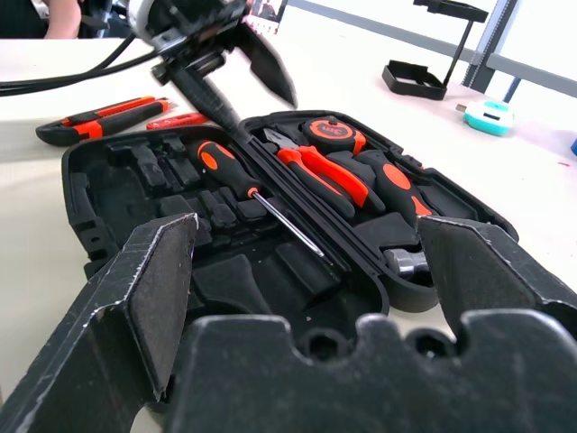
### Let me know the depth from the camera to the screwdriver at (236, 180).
approx. 278 millimeters

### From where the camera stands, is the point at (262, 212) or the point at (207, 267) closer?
the point at (207, 267)

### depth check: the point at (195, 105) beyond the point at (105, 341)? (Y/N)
Y

